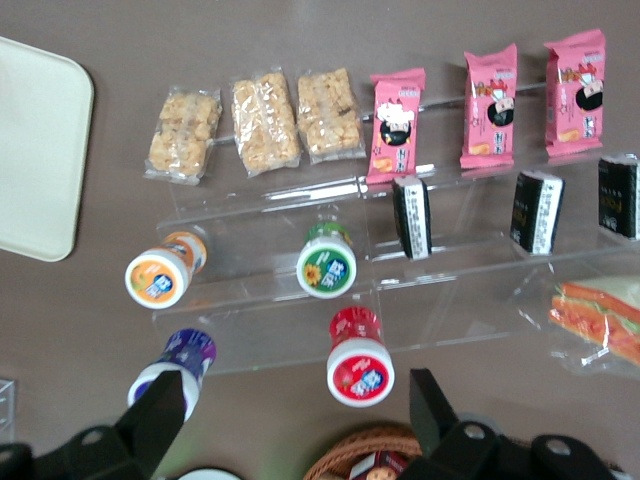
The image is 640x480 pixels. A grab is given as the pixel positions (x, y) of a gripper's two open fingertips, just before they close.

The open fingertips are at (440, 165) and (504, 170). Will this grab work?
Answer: No

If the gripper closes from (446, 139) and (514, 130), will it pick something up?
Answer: Yes

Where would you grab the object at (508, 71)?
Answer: [[445, 107], [515, 127]]

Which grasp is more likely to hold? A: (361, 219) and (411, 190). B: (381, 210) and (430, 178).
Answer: B

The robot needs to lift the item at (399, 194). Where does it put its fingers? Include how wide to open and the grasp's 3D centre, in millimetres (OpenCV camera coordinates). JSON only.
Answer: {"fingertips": [[385, 219], [434, 211]], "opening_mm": 51, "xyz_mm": [88, -26, 394]}

